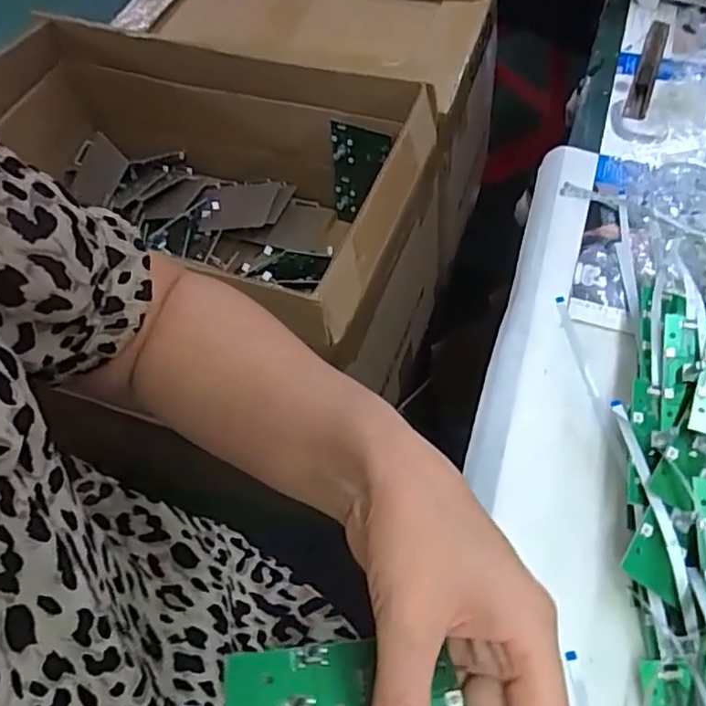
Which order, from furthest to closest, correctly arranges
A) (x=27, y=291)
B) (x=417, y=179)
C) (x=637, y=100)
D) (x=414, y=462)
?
(x=417, y=179) > (x=637, y=100) > (x=27, y=291) > (x=414, y=462)

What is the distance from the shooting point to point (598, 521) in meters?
0.357

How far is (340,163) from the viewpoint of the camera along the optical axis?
0.806 m

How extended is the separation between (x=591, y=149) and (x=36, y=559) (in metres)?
0.496

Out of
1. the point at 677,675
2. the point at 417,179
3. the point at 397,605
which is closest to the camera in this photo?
the point at 397,605

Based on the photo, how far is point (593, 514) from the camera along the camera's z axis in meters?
0.360

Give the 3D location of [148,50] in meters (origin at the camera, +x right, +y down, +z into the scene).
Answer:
(-0.242, -0.367, 0.797)

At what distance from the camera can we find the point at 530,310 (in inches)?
17.31

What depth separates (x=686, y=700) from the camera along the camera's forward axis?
304 millimetres

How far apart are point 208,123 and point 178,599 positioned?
0.647 metres

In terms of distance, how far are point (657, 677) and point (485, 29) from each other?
31.90 inches

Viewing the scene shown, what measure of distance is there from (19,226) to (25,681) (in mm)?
173

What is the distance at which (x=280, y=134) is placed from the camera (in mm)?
820

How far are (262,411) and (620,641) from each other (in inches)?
8.61

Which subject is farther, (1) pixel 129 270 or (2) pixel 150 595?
(2) pixel 150 595

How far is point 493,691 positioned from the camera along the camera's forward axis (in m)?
0.219

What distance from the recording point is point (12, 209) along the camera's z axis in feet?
0.856

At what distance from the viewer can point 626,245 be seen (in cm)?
46.7

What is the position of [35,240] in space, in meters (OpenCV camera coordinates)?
(-0.123, -0.045, 0.266)

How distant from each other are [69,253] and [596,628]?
31.1 cm

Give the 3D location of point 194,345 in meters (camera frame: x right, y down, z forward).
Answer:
(-0.075, -0.004, 0.324)

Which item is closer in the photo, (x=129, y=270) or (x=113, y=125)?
(x=129, y=270)

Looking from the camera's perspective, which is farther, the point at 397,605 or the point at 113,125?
the point at 113,125
